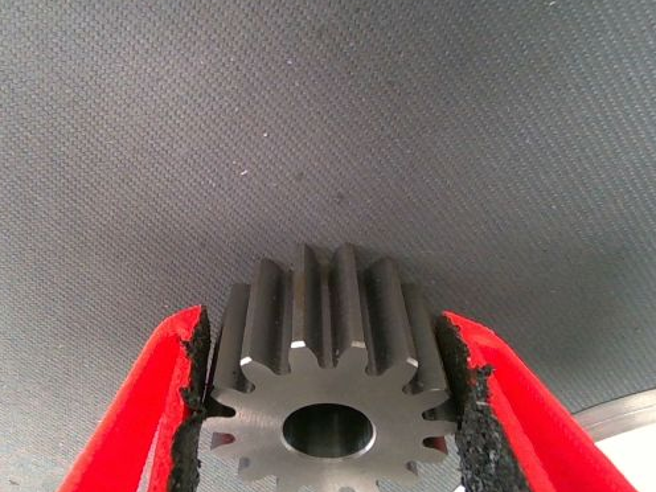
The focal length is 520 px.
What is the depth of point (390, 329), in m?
0.080
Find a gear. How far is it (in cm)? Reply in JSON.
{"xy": [331, 392], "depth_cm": 7.9}
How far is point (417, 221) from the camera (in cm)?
8.9
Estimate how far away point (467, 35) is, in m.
0.072
